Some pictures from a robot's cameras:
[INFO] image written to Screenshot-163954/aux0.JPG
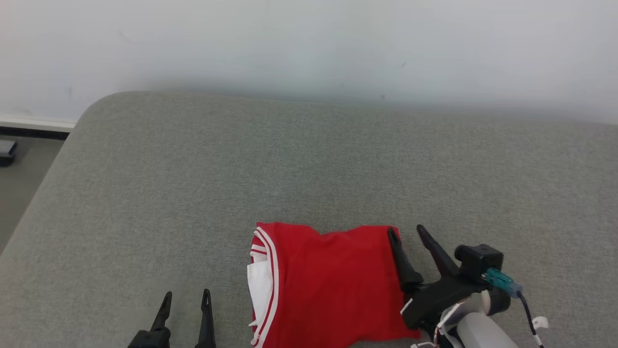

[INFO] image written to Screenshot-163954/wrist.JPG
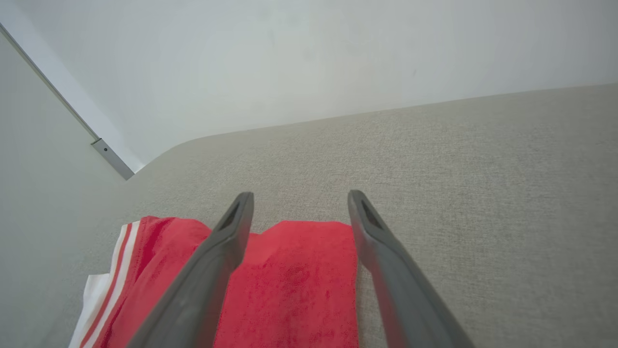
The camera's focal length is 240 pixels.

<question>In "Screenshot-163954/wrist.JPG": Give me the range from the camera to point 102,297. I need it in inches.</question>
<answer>7.1 in</answer>
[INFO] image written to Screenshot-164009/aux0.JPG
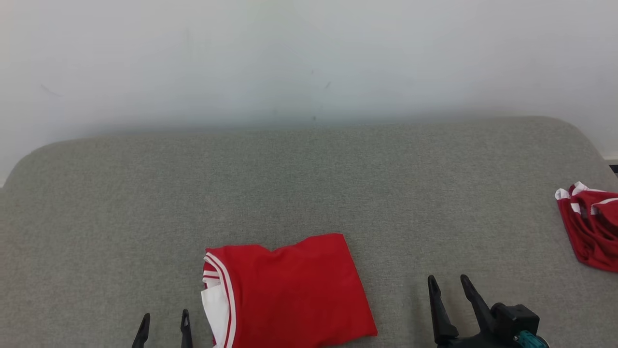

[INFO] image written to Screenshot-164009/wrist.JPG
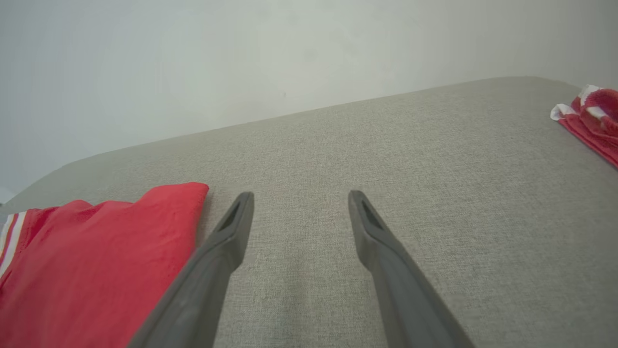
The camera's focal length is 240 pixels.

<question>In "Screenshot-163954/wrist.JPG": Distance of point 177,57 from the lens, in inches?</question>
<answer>23.9 in</answer>
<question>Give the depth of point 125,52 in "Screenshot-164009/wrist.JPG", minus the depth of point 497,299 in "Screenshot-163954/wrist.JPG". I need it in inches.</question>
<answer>16.9 in</answer>
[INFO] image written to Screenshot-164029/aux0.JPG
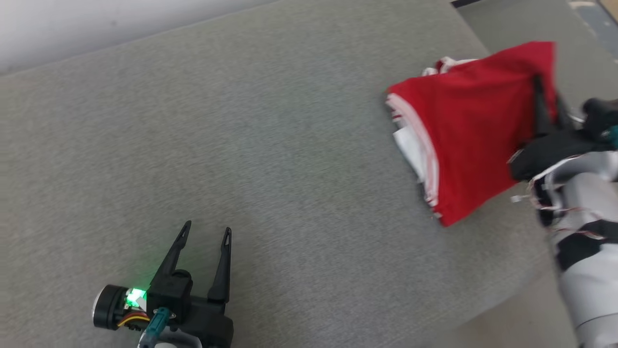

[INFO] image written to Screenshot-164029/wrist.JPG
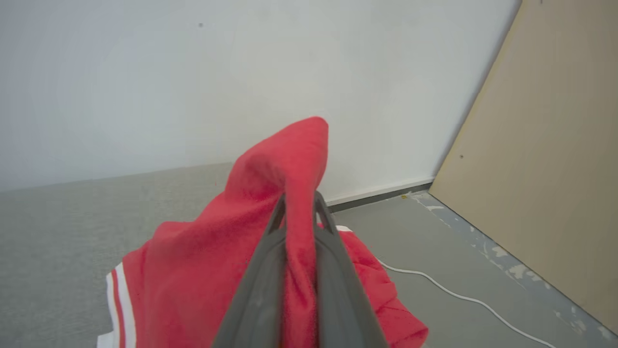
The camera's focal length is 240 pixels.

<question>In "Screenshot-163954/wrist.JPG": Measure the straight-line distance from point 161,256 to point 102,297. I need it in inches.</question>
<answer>2.1 in</answer>
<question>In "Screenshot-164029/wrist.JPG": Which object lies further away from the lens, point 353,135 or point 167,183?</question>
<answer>Point 353,135</answer>
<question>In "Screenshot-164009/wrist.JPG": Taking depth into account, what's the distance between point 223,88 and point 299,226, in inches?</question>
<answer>20.7 in</answer>
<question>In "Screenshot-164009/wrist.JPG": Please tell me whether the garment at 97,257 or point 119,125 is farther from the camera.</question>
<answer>Point 119,125</answer>
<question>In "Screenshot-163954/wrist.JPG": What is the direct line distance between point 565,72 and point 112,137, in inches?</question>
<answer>52.2 in</answer>
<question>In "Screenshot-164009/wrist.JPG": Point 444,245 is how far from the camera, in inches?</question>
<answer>6.3 in</answer>
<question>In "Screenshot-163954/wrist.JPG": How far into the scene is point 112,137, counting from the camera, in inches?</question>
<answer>36.2 in</answer>
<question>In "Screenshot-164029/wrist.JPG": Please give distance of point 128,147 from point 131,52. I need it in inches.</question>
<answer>7.0 in</answer>
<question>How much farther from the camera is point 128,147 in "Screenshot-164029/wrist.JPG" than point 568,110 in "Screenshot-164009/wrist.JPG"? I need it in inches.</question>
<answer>9.0 in</answer>
